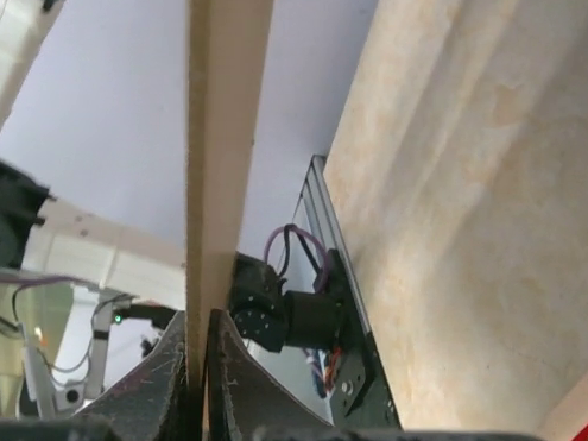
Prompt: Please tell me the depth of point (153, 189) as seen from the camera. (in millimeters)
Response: 808

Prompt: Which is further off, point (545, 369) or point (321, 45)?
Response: point (321, 45)

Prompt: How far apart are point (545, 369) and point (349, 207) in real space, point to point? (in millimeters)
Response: 352

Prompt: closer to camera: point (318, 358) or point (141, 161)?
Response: point (318, 358)

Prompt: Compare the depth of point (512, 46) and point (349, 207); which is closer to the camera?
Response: point (512, 46)

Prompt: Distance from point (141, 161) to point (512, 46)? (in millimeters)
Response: 558

